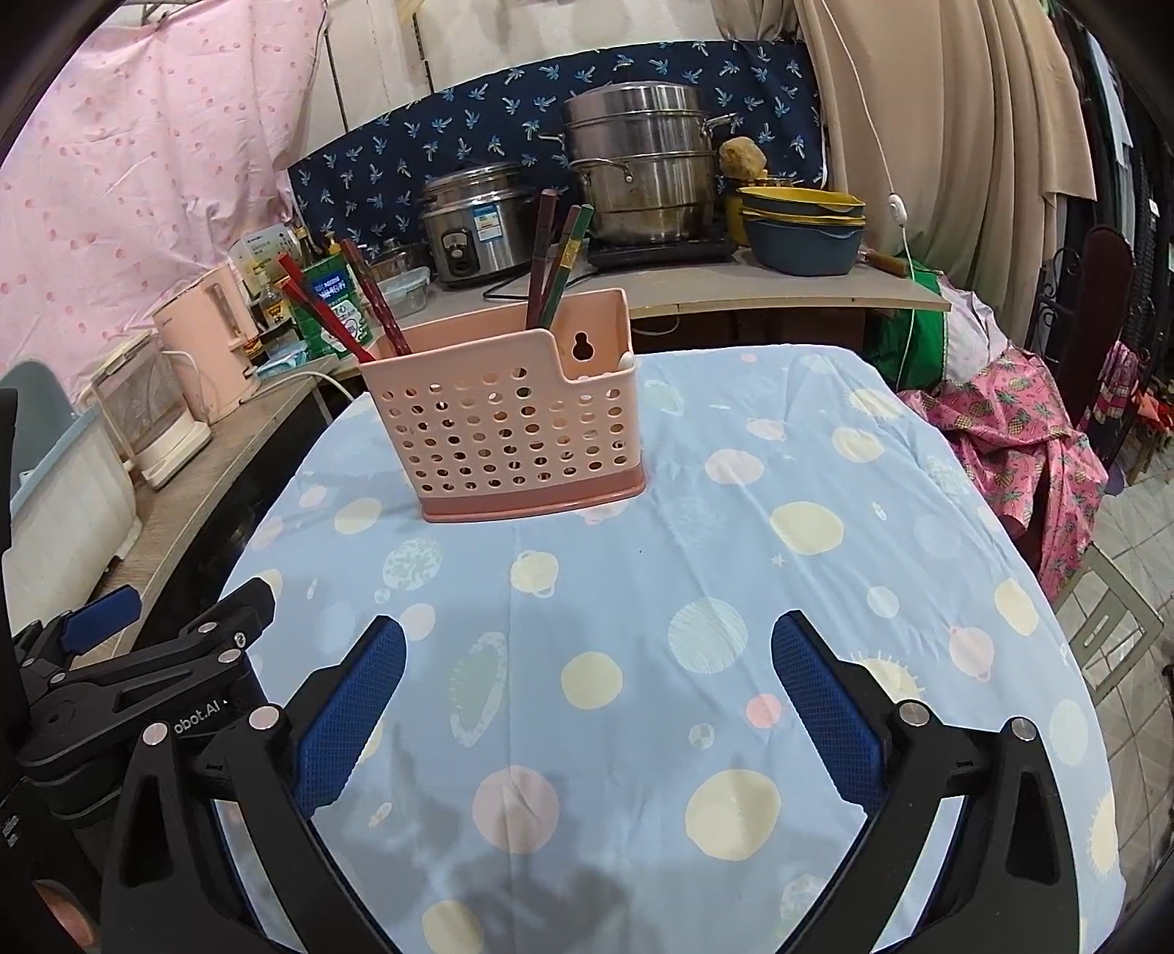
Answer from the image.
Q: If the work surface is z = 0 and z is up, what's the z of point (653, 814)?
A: Roughly 0 cm.
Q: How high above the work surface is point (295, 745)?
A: Roughly 17 cm.
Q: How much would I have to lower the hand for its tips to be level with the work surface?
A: Roughly 12 cm.
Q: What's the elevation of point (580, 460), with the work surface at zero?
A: Roughly 4 cm.
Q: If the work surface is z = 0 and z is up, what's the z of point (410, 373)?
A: Roughly 13 cm.
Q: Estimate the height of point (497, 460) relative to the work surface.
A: Roughly 5 cm.
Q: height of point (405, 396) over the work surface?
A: Roughly 11 cm.
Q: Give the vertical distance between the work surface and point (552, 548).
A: Roughly 0 cm.
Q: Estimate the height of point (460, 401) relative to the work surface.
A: Roughly 10 cm.
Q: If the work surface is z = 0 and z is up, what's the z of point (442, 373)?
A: Roughly 12 cm.
